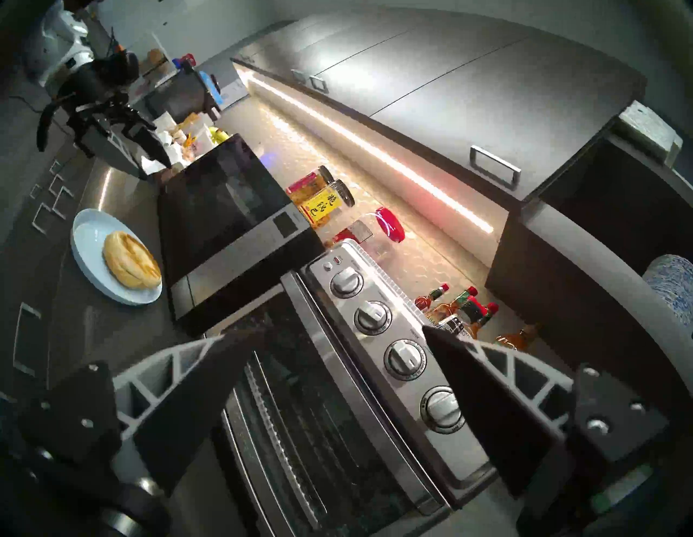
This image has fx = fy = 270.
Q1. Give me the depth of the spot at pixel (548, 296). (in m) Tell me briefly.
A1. The camera is 0.486 meters from the spot at pixel (548, 296).

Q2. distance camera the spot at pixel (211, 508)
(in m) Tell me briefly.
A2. The depth is 0.248 meters.

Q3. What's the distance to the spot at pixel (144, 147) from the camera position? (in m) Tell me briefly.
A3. I'd say 0.341 meters.

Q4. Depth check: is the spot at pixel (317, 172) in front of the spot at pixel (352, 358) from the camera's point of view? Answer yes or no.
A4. No.

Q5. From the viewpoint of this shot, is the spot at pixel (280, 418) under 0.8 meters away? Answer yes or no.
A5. Yes.

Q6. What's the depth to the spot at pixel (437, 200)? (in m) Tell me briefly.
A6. The spot at pixel (437, 200) sits about 0.740 meters away.

